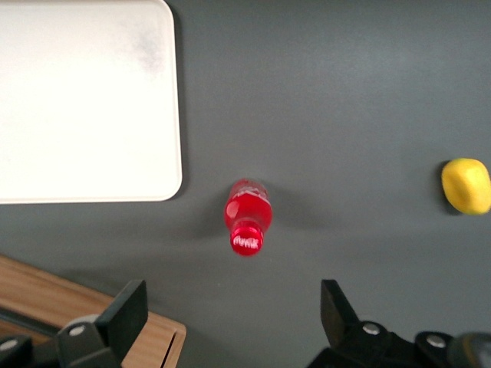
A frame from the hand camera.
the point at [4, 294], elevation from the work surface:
6.5 cm
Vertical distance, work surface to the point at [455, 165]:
2.7 cm
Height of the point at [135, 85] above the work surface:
0.0 cm
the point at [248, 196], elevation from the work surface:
11.4 cm
